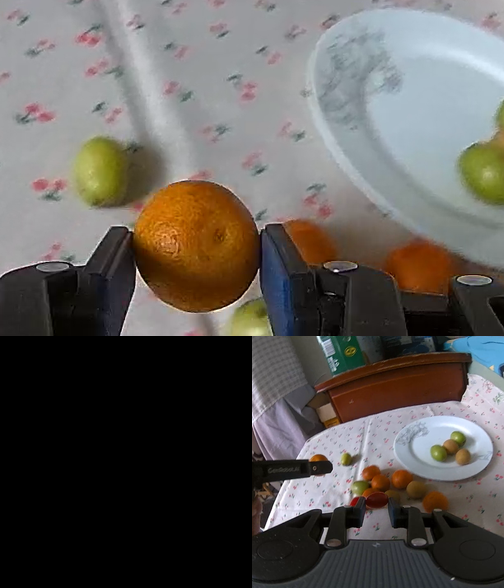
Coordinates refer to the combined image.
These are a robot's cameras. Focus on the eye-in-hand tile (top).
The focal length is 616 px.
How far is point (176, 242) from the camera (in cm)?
14.4
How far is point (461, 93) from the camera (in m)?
0.366
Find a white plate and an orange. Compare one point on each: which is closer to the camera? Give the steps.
White plate: pixel (407, 51), depth: about 38.4 cm
Orange: pixel (198, 245), depth: about 14.3 cm
Depths: 14.3 < 38.4
Closer: orange
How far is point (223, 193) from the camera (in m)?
0.155
